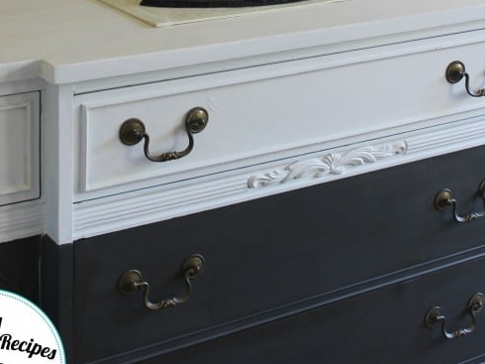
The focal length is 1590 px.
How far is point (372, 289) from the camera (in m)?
2.172
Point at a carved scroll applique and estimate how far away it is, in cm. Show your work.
Pixel: (328, 165)
Edges: (246, 183), (407, 147)
Size in pixels = sqrt((407 - 246)**2 + (183 - 147)**2) = 165 px
Physical size ~ 21.6 cm
Depth = focal length * physical size / size in pixels = 1590 * 21.6 / 165 = 208.1 cm
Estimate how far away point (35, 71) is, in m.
1.869
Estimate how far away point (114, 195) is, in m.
1.936
